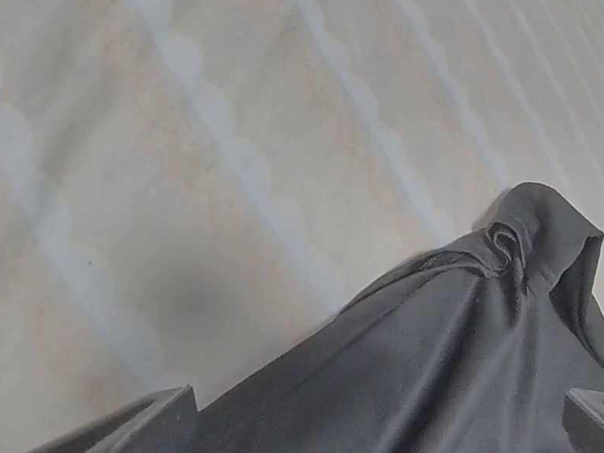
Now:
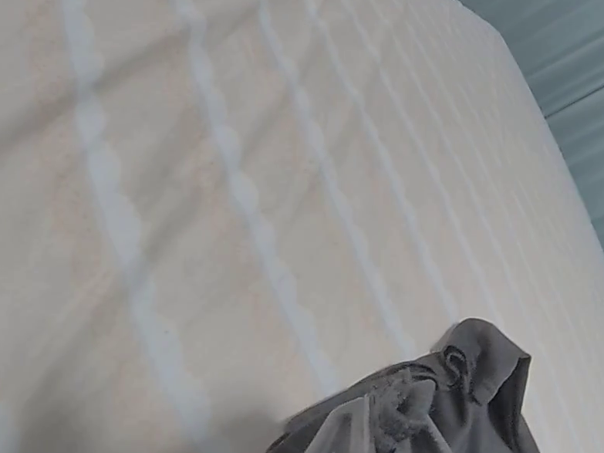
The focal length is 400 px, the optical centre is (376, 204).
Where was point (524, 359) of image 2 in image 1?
[595, 238]
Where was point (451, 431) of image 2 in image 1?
[501, 326]
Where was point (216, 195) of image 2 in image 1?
[135, 70]
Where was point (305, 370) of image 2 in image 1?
[289, 281]
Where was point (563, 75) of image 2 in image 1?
out of view
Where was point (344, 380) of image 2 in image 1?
[347, 286]
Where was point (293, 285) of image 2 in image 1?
[262, 171]
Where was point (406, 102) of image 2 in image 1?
out of view
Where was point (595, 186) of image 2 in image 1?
out of view
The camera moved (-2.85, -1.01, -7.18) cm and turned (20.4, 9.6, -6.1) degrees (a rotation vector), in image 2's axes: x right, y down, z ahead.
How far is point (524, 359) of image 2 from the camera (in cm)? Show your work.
In image 1: (595, 238)
Lens distortion: too large to triangulate
Depth by eye ≈ 27.4 cm
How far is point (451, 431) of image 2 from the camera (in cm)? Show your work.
In image 1: (501, 326)
Lens distortion: too large to triangulate
Depth by eye ≈ 25.7 cm
